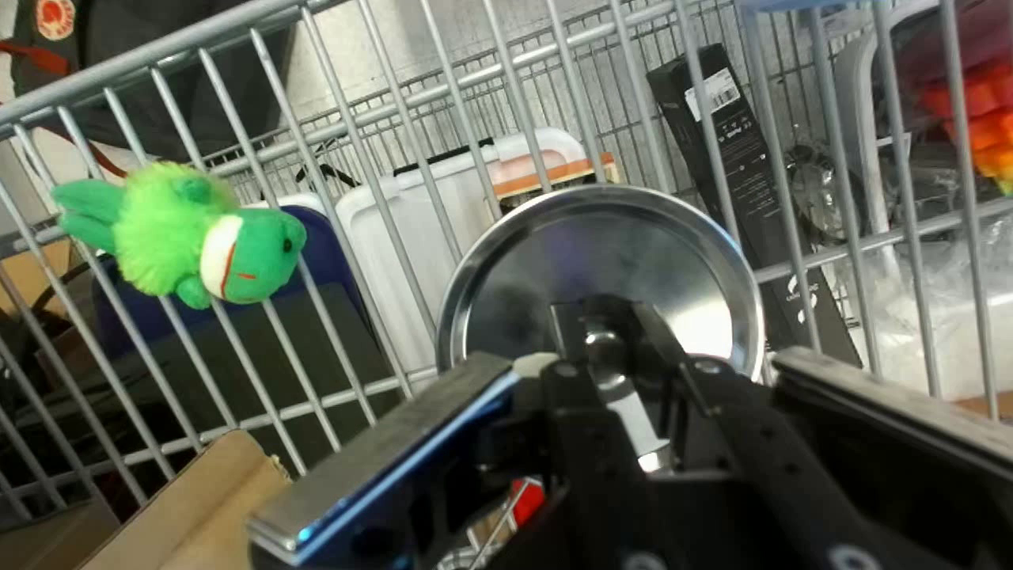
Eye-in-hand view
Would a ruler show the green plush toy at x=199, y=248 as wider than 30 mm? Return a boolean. true
